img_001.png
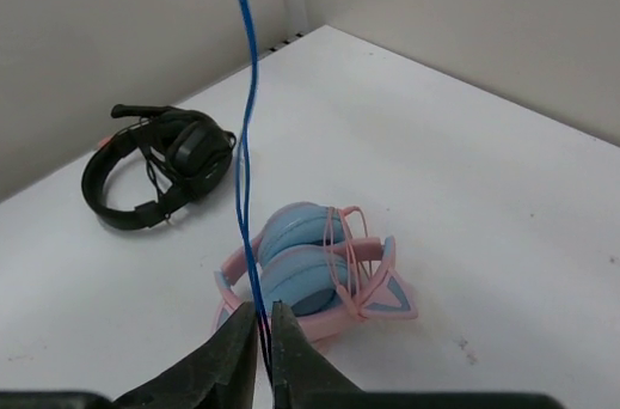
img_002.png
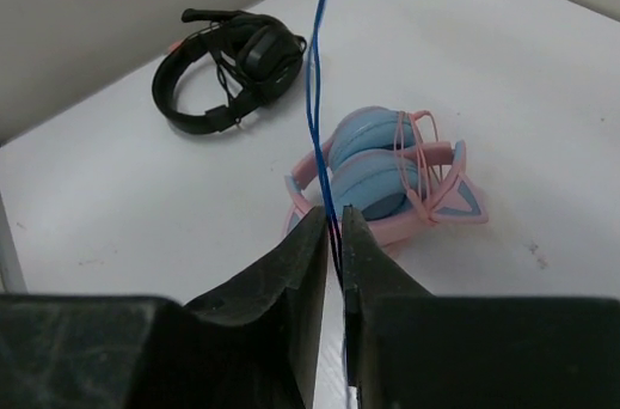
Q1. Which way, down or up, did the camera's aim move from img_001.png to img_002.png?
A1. Down

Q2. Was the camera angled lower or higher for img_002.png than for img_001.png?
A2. Lower

